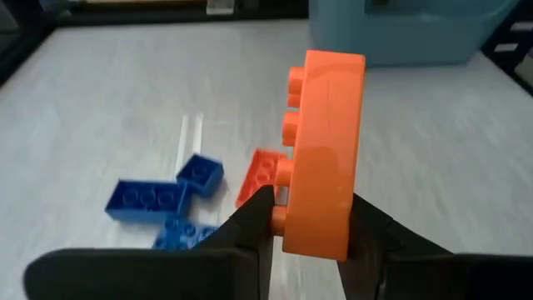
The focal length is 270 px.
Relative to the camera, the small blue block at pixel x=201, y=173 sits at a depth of 250mm.
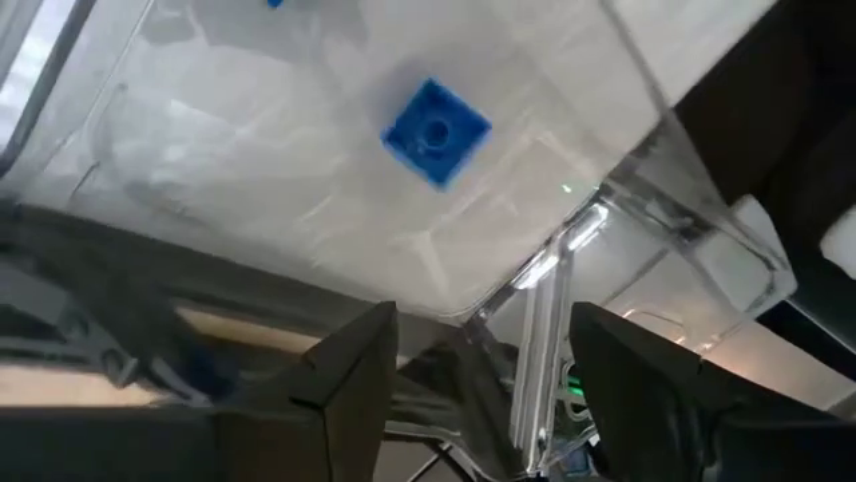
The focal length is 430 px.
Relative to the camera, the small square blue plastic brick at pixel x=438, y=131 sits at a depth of 188mm.
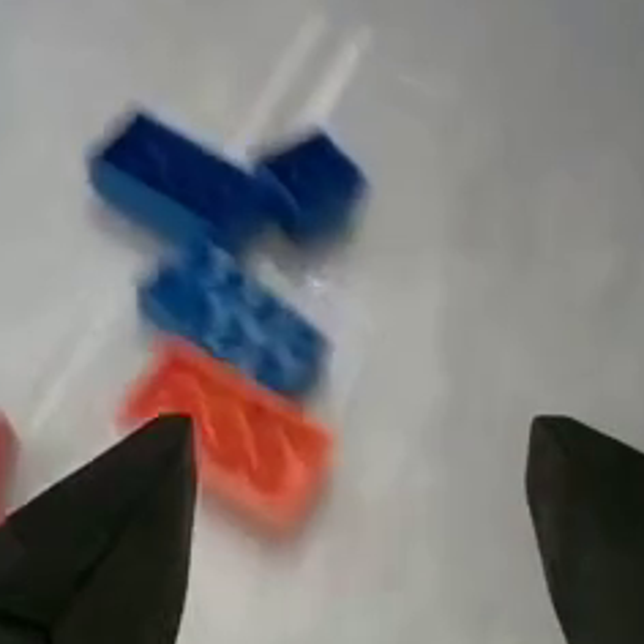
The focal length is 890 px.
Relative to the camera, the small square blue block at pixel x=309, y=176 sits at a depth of 331mm.
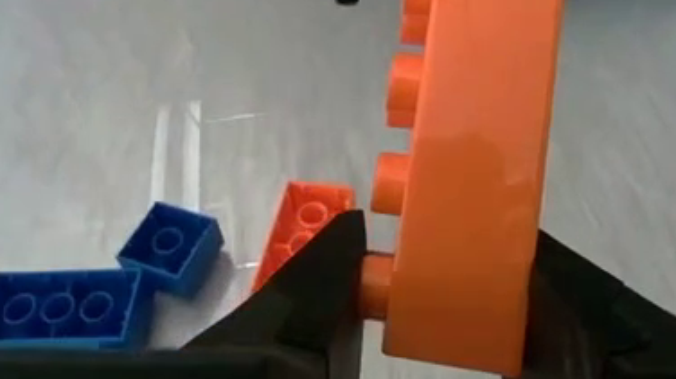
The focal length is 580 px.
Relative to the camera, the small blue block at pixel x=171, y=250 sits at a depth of 245mm.
